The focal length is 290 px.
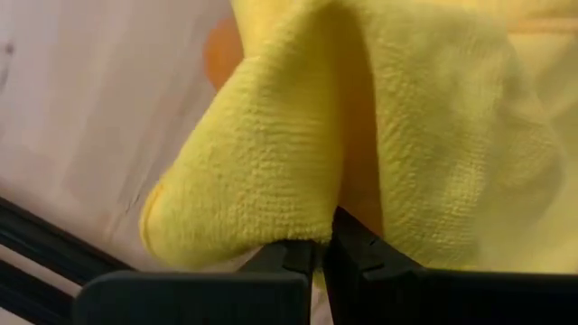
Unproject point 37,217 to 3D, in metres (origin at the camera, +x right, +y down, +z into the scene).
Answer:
(-0.216, 0.044, 0.247)

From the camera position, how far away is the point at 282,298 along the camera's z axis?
35 mm

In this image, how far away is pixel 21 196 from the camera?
9.62 inches

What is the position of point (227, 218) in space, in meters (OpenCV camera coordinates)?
(-0.017, 0.014, 0.077)

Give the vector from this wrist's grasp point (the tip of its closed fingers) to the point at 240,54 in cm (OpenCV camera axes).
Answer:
(-4.6, -9.9, 10.0)

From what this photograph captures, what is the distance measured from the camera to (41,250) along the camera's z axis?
0.243 m

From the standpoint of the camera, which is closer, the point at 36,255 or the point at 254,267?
the point at 254,267

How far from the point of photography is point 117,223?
24.4 centimetres

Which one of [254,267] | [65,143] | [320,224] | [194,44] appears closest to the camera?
[254,267]

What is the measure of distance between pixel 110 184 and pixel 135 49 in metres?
0.109

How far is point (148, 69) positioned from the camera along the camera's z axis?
0.217 m

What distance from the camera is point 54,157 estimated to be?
235 millimetres

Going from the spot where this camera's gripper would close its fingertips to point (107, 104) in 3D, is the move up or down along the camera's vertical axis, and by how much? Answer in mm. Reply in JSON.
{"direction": "up", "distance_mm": 66}

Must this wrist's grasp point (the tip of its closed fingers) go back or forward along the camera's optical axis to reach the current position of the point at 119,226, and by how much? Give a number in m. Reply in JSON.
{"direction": "forward", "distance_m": 0.135}

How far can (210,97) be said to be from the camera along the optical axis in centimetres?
21.9

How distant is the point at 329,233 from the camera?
79mm

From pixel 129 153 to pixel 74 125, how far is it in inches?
1.91

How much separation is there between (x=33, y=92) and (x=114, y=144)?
73 mm

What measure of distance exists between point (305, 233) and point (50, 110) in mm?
254

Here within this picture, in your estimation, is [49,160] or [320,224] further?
[49,160]

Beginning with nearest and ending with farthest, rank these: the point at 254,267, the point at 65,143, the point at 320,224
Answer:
the point at 254,267
the point at 320,224
the point at 65,143

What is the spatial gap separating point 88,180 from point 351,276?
24.9cm

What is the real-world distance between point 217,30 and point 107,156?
0.434 ft

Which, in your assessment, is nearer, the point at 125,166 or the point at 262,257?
the point at 262,257

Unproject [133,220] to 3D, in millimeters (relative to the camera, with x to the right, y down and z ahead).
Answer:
(-132, 47, 243)

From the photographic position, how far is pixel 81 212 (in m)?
0.244

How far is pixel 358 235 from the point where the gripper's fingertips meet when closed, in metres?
0.034
